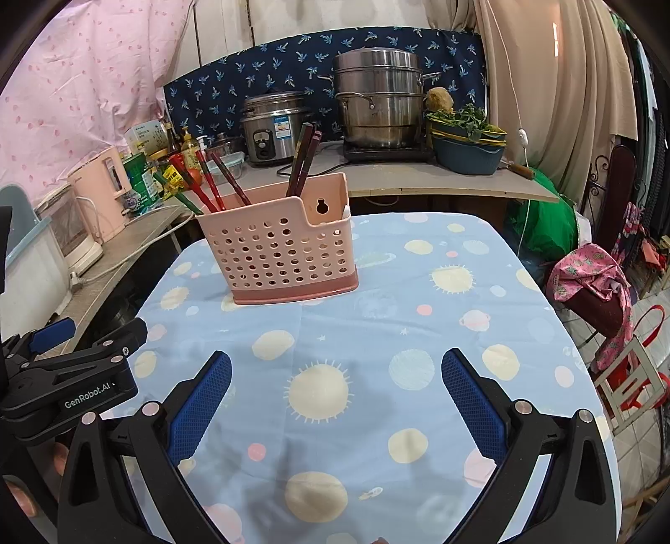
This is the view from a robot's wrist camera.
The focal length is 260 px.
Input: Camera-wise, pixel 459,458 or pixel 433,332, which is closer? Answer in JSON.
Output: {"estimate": "pixel 459,458"}
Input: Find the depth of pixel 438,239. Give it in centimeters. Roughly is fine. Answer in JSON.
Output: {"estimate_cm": 43}
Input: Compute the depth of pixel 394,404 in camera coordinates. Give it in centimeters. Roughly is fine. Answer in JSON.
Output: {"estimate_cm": 22}
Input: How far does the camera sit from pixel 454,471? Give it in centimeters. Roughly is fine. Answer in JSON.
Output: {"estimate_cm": 16}
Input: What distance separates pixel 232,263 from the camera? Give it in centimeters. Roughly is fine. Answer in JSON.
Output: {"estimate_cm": 32}
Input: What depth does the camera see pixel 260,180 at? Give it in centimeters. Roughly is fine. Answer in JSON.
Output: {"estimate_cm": 71}
